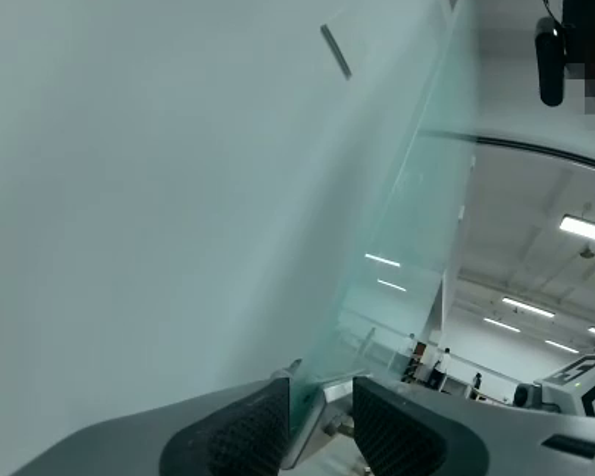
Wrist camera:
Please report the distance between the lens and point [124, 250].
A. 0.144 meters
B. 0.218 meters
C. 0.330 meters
A
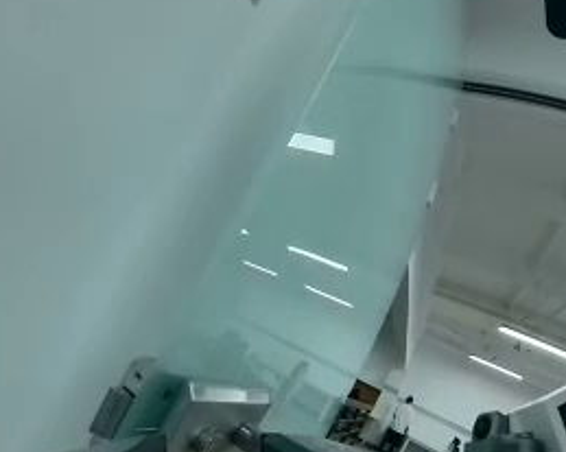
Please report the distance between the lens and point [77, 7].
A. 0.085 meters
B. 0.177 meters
B
